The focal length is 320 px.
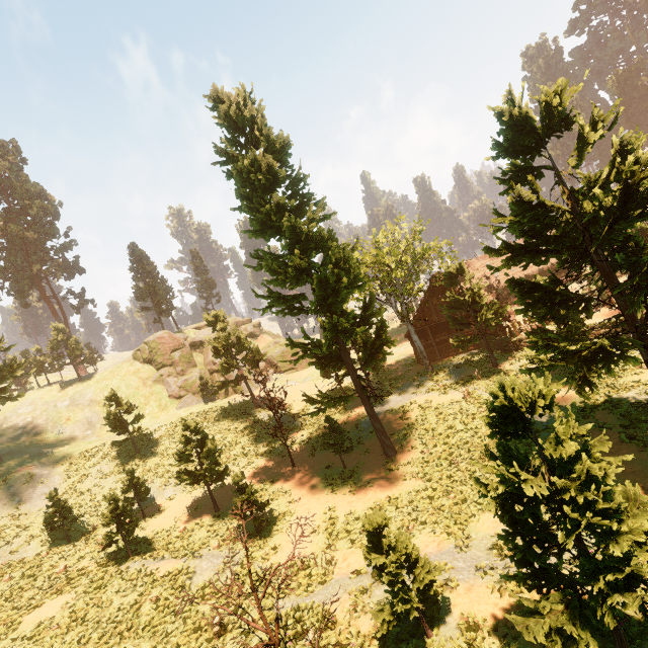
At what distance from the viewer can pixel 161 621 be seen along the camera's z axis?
12484mm

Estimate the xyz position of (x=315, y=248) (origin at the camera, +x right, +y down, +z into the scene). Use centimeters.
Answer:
(-48, -425, 1823)

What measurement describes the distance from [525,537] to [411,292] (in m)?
22.3

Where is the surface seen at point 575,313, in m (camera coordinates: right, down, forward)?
(9.70, -0.41, 12.49)

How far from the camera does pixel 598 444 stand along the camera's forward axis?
5.87 meters

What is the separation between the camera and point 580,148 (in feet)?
35.9

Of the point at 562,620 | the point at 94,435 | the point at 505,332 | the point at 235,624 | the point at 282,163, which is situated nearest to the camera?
the point at 562,620

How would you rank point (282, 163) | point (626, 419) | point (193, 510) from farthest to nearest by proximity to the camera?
point (193, 510)
point (282, 163)
point (626, 419)

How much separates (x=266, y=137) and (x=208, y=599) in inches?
890

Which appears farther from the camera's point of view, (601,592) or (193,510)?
(193,510)

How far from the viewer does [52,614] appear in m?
13.9

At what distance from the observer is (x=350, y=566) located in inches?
532

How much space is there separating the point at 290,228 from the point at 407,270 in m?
16.8

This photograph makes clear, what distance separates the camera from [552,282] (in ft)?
44.6

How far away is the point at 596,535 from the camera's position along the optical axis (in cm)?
521

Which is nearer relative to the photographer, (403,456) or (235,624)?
(235,624)

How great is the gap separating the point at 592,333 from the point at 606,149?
7912 cm

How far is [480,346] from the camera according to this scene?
101 ft

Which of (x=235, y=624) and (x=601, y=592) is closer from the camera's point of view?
(x=601, y=592)

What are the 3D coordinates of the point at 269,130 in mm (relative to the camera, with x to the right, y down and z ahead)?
(-3069, -10987, 18359)

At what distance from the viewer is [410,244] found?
91.7ft

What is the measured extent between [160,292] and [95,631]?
4644 centimetres

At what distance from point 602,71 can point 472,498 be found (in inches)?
4447
